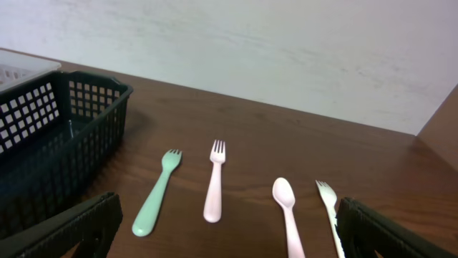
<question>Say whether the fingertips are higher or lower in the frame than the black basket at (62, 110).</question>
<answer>lower</answer>
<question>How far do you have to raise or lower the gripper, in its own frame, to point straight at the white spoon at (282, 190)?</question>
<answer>15.3 centimetres down</answer>
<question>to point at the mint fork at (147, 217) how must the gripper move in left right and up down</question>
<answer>9.1 centimetres left, 13.0 centimetres down</answer>
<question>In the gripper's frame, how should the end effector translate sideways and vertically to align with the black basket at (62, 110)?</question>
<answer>26.5 centimetres left, 5.7 centimetres down</answer>
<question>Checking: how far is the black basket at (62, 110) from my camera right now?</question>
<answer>36.8 centimetres</answer>
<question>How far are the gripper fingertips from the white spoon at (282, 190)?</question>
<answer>26.4 centimetres</answer>
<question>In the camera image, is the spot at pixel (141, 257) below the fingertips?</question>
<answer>yes</answer>
